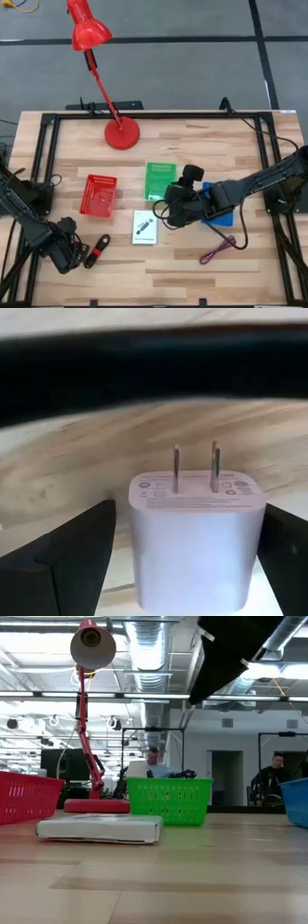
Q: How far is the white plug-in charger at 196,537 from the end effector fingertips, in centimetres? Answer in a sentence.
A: It measures 2.6 centimetres.
